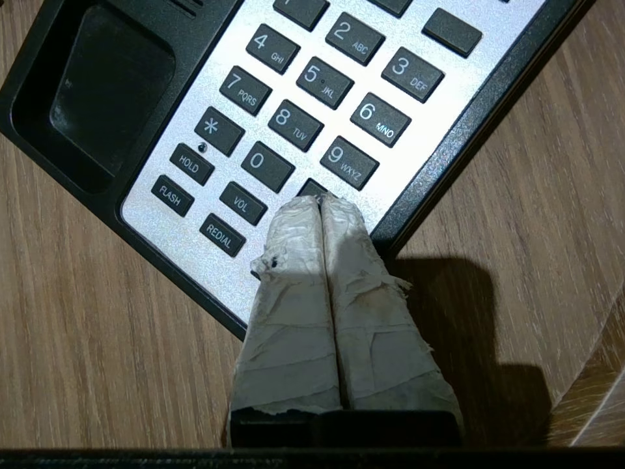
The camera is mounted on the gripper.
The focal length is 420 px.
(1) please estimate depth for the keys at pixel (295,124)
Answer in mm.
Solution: 122 millimeters.
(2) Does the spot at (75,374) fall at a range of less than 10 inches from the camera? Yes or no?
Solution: Yes.
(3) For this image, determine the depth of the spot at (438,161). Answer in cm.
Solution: 11.7 centimeters.
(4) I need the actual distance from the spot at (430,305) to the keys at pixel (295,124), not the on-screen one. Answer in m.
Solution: 0.080 meters.
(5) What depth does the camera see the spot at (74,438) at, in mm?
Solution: 166 millimeters.
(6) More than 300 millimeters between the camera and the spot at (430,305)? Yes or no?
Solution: No.
